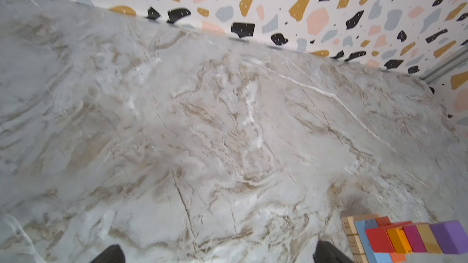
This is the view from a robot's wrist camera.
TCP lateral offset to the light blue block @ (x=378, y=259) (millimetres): right: 226
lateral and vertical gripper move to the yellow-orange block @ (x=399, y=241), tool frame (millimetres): right: 230; down: 129
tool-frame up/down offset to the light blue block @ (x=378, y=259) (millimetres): down: 176
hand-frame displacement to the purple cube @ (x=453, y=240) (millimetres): right: 255; down: 96; forward: 83
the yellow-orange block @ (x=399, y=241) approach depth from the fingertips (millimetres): 109
